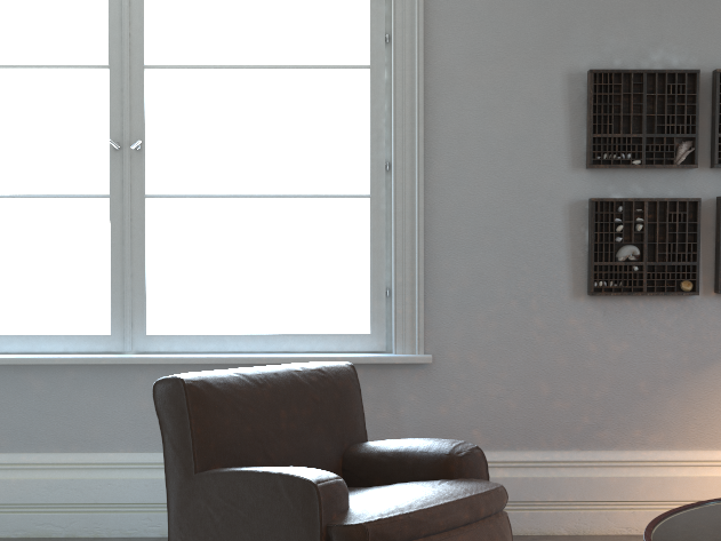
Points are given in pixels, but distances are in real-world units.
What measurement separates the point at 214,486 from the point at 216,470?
0.19 ft

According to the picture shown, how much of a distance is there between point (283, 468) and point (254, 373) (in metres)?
0.51

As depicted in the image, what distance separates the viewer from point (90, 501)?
4.33m

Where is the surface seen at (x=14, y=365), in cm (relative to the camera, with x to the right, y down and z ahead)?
(-148, 41, 439)

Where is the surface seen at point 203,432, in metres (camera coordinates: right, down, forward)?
(-0.48, 0.50, 3.14)

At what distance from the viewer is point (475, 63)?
4.36m

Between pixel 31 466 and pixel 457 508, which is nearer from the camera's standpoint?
pixel 457 508

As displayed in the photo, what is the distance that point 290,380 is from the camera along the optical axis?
11.3 ft

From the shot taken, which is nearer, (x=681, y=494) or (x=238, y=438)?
(x=238, y=438)

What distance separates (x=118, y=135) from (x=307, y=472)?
7.08 feet

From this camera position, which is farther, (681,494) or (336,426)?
(681,494)

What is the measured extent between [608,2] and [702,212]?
3.23 ft

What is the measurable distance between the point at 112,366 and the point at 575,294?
202 cm

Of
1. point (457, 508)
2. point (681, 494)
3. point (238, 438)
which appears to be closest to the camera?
point (457, 508)

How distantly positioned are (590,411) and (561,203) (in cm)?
91

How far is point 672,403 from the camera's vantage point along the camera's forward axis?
14.2ft

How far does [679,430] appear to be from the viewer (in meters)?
4.32

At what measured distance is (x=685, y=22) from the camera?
435 centimetres

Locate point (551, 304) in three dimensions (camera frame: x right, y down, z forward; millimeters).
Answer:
(824, 148, 4342)

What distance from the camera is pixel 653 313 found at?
4.33 meters

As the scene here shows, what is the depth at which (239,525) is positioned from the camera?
2.96m

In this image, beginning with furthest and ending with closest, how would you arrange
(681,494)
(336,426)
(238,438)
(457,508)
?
(681,494)
(336,426)
(238,438)
(457,508)

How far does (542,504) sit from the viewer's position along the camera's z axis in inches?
169
